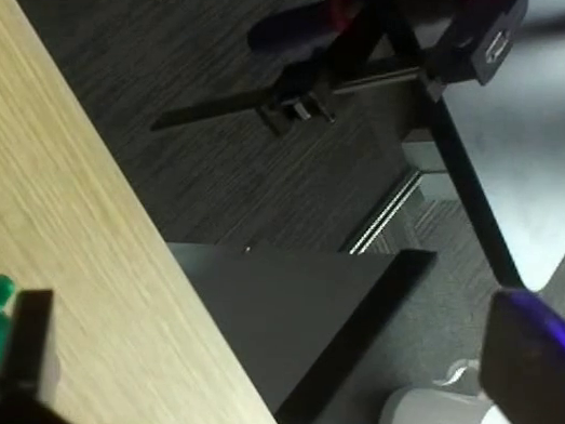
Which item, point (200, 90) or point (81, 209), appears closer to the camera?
point (81, 209)

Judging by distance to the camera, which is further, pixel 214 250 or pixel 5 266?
pixel 214 250

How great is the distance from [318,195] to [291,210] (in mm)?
75

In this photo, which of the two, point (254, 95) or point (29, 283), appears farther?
point (254, 95)

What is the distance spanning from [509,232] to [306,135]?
1028 millimetres

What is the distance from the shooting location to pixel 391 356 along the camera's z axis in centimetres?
66.9

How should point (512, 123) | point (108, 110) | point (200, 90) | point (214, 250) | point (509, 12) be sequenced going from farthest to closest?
point (200, 90), point (108, 110), point (214, 250), point (512, 123), point (509, 12)

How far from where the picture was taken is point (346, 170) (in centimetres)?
156.3

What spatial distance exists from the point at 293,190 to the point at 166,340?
1.175m

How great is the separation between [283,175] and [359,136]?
0.722ft

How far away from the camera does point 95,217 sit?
0.872 feet

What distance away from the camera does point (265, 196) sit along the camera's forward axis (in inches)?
55.61

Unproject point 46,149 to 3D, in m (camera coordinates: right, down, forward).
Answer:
(-0.077, -0.021, 0.252)

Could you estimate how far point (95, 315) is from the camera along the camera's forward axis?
0.875ft

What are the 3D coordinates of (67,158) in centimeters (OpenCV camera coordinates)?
(-7.2, -1.8, 25.7)

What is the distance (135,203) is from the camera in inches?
10.96

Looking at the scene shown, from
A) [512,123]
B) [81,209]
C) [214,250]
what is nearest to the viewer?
[81,209]

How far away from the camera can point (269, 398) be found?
0.642m

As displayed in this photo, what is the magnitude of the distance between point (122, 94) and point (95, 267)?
96.4 cm

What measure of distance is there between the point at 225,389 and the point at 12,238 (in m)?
0.111

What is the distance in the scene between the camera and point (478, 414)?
0.605 m

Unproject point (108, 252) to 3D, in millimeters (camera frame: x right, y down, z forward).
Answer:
(-60, 14, 270)

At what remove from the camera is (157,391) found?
0.941 feet
